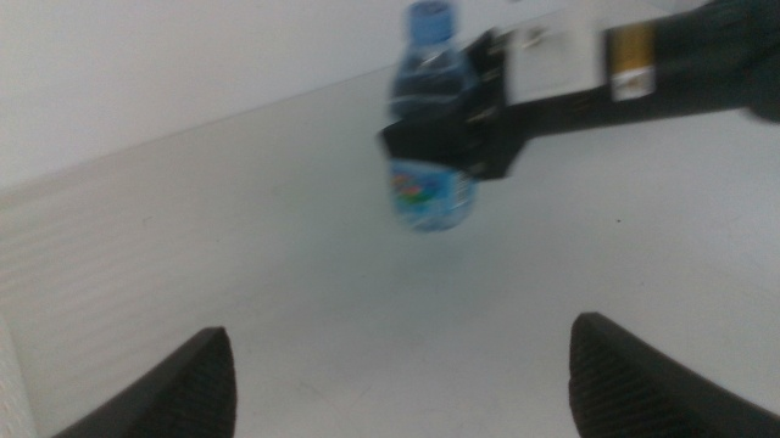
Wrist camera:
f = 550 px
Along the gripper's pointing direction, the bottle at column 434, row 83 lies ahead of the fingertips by 23.7 cm.
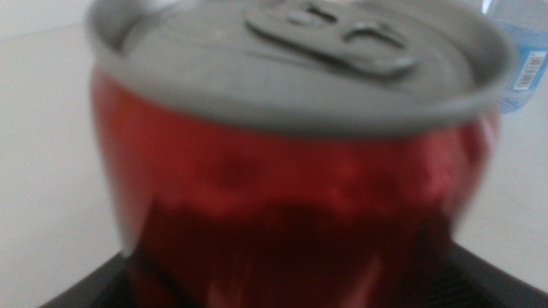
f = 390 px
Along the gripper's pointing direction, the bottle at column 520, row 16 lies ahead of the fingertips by 19.9 cm.
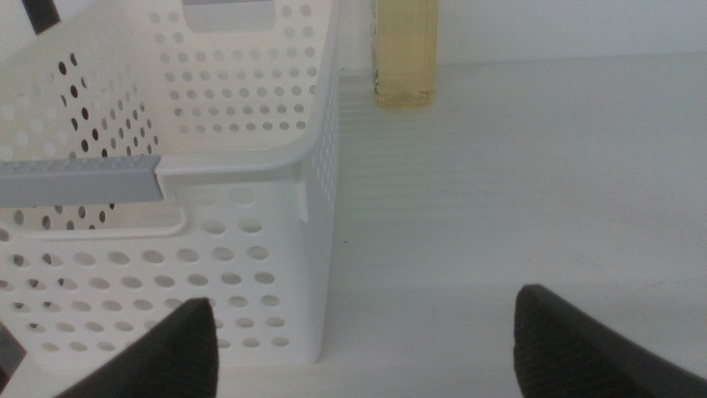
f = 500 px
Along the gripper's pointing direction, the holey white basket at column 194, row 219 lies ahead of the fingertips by 8.6 cm.
